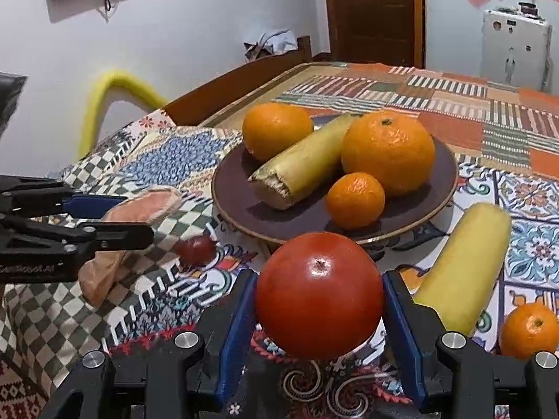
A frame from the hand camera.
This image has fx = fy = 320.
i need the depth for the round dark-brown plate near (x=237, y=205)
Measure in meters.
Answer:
about 0.232 m
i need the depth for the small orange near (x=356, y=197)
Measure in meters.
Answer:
about 0.186 m
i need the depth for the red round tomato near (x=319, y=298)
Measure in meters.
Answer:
about 0.098 m
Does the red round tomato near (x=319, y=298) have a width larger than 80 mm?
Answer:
nope
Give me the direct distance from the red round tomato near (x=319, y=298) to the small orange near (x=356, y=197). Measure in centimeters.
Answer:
about 9.7 cm
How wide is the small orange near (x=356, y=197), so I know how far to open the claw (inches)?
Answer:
about 1.4 in
